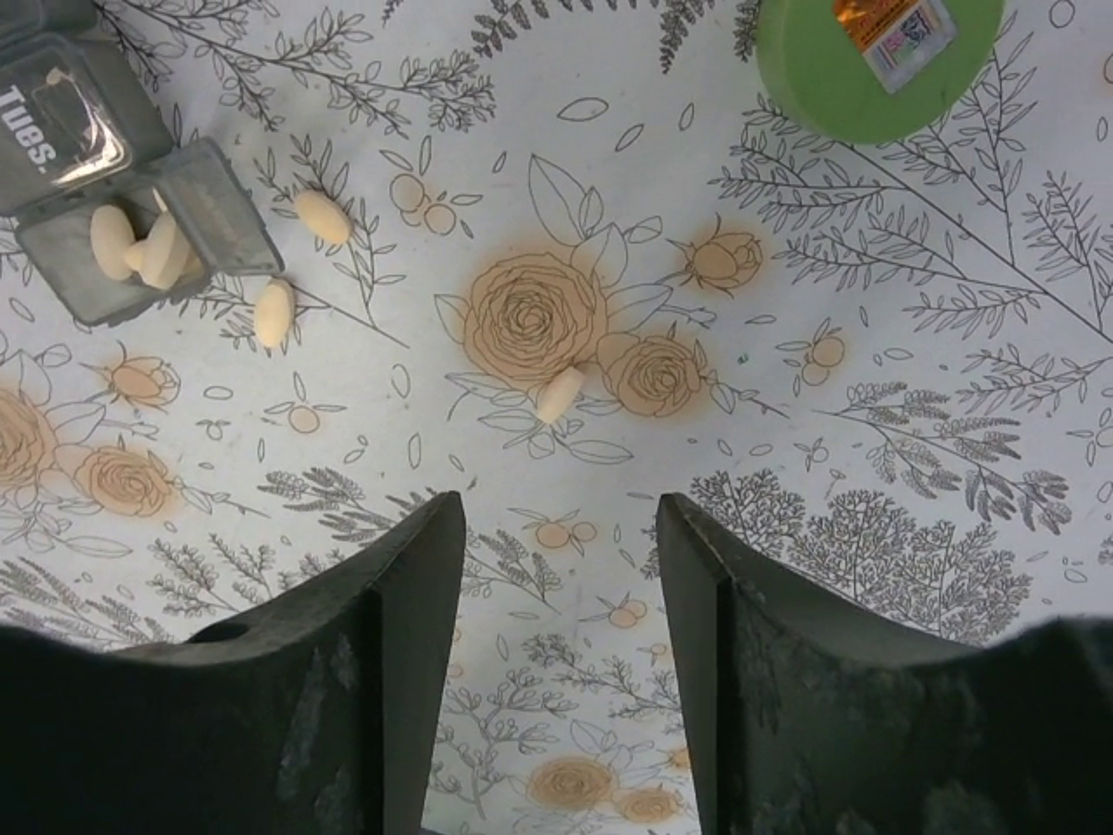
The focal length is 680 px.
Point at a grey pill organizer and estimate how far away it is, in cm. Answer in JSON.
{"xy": [87, 143], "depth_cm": 14.8}
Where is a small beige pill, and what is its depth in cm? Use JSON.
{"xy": [319, 213], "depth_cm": 17.5}
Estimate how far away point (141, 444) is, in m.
0.21
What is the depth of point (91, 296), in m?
0.17
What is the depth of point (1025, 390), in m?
0.21
